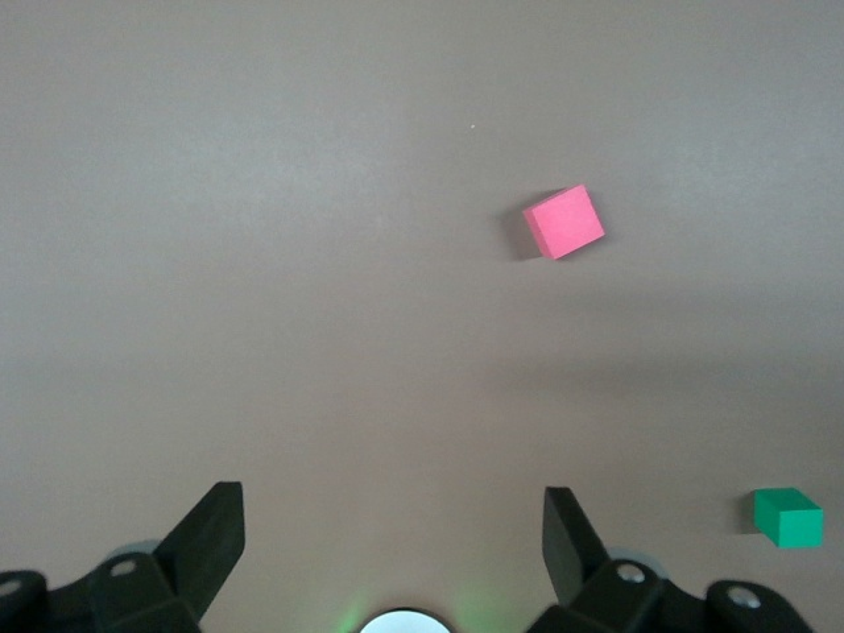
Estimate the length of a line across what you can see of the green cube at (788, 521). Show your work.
True size ≈ 7.0 cm
Endpoints: (788, 488), (788, 547)
Size in the image = 547 − 488 = 59 px
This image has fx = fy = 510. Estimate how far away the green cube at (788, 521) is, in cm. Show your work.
Distance from the camera = focal length × true size ÷ size in the image = 510 × 7.0 ÷ 59 = 60.5 cm
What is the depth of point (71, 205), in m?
0.616
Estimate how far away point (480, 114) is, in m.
0.576
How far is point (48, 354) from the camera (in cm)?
65.5
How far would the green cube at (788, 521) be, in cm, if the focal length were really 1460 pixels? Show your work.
Distance from the camera = focal length × true size ÷ size in the image = 1460 × 7.0 ÷ 59 = 173.2 cm
